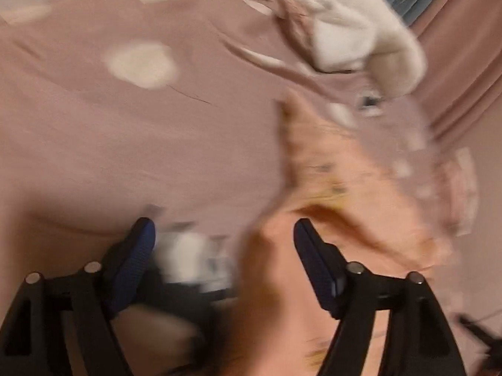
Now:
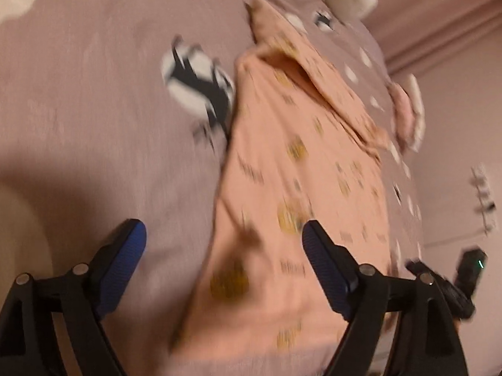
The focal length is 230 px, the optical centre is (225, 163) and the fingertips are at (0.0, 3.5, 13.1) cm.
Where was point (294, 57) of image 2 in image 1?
[340, 206]
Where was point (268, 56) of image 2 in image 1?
[304, 208]
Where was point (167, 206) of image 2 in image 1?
out of view
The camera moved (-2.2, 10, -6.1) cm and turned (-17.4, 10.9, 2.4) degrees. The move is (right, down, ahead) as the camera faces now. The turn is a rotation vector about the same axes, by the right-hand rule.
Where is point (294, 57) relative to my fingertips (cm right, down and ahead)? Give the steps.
In image 1: (340, 206)
Lens distortion: too large to triangulate
Depth by eye ≈ 22.9 cm
Right of the camera ≈ 7.8 cm
Down from the camera ≈ -12.0 cm
Offset = (right, down, depth) - fingertips = (7.8, -12.0, 22.9) - (0.0, 3.5, 13.1) = (7.8, -15.5, 9.8) cm
Between the fingers? no
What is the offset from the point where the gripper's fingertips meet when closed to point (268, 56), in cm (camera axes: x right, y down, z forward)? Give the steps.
In image 1: (304, 208)
Lens distortion: too large to triangulate
Depth by eye ≈ 23.3 cm
Right of the camera ≈ 4.8 cm
Down from the camera ≈ -11.9 cm
Offset = (right, down, depth) - fingertips = (4.8, -11.9, 23.3) - (0.0, 3.5, 13.1) = (4.8, -15.4, 10.2) cm
Between the fingers? no
